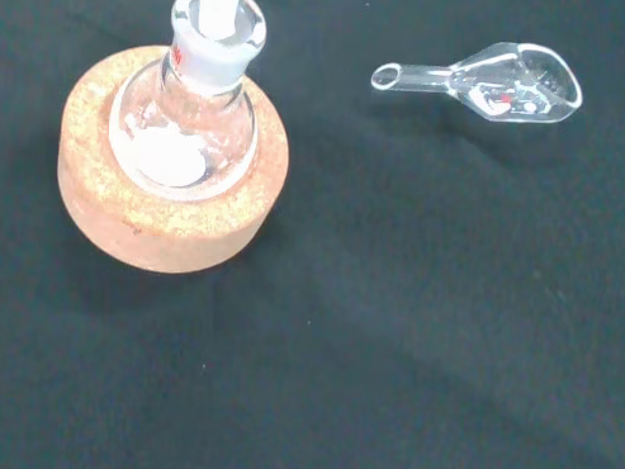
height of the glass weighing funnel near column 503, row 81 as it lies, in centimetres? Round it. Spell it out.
three centimetres
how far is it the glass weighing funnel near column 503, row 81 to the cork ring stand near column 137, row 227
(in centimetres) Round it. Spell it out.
nineteen centimetres
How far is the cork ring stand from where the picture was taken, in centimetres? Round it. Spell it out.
twenty-five centimetres
